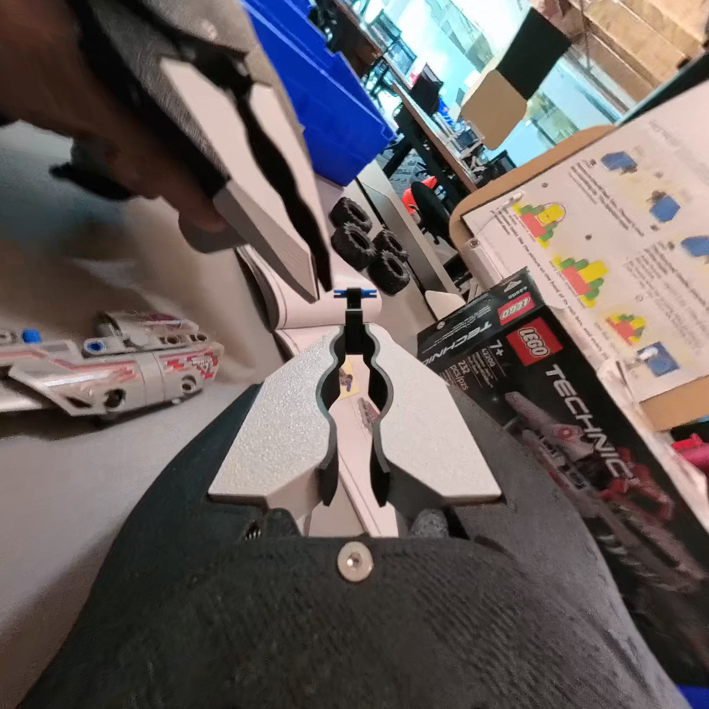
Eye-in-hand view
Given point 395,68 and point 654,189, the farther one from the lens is point 395,68.
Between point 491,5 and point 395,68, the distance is 1.74 m.
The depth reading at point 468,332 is 0.30 m.
